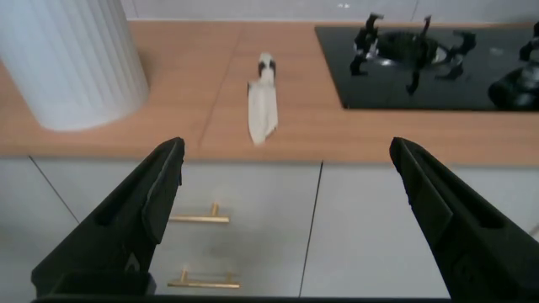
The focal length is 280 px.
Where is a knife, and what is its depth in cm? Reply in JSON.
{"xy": [263, 106], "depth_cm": 38.8}
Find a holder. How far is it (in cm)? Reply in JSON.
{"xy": [72, 58], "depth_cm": 30.9}
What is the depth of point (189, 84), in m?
0.464
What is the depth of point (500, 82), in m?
0.471
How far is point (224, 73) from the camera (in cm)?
49.7
